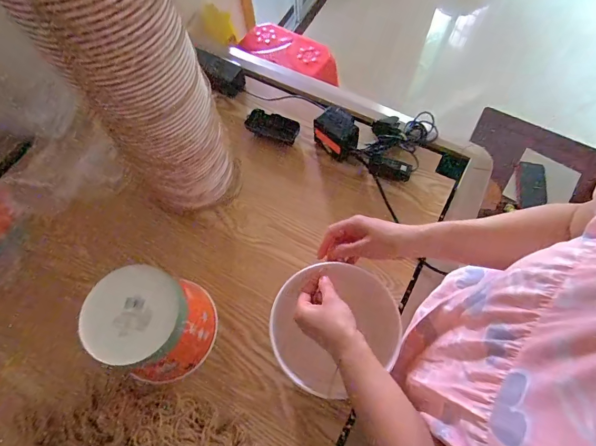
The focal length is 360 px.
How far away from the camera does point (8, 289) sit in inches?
23.26

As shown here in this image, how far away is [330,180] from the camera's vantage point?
680 millimetres

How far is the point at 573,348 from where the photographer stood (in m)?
0.256

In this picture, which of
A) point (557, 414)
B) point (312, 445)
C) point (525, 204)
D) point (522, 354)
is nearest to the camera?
point (557, 414)

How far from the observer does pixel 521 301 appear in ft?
1.020

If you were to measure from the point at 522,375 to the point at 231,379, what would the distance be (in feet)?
1.295

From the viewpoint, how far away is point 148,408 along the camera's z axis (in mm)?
501

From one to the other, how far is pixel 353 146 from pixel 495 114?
747 mm

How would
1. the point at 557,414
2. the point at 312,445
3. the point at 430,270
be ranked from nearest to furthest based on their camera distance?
the point at 557,414
the point at 312,445
the point at 430,270

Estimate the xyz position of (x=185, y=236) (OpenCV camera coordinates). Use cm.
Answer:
(-20.1, 2.4, 64.2)

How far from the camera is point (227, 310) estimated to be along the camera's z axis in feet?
1.934

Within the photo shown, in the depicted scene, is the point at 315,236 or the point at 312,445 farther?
the point at 315,236

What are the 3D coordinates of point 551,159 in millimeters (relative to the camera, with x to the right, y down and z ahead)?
(766, -192, 1087)

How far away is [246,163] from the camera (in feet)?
2.268

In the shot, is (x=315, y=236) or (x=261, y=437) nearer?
(x=261, y=437)

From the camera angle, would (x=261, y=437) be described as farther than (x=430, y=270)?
No

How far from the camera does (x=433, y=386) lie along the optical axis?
0.361 meters

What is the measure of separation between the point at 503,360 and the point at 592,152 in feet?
3.579

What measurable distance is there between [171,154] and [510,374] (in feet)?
1.564

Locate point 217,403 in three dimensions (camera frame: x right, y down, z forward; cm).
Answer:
(-11.7, 26.2, 52.1)

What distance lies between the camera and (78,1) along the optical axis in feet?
1.023

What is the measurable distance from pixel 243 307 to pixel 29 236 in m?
0.388

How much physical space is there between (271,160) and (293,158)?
42 millimetres
